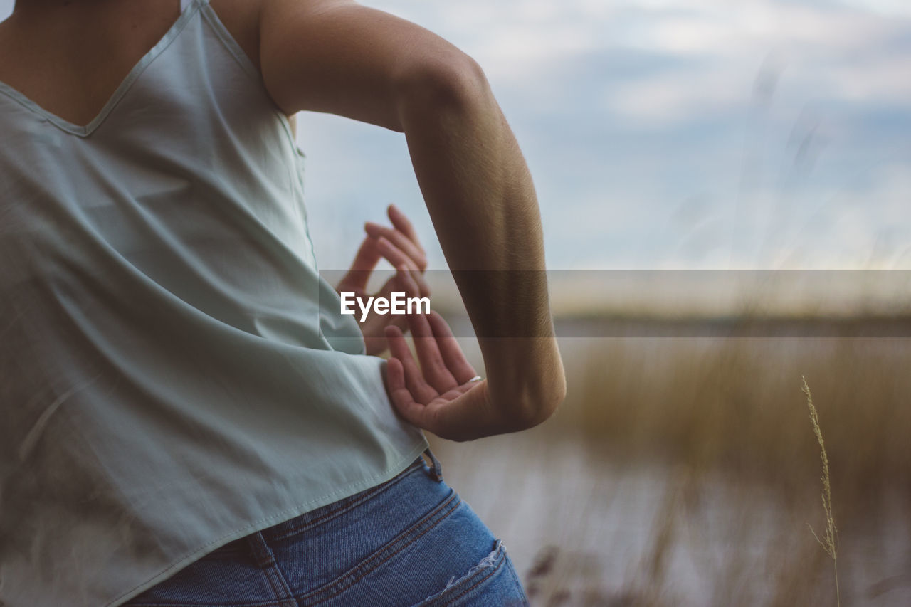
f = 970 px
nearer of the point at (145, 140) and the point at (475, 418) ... The point at (145, 140).
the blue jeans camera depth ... 0.793m.
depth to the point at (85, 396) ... 0.781m.
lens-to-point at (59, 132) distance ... 0.798m.
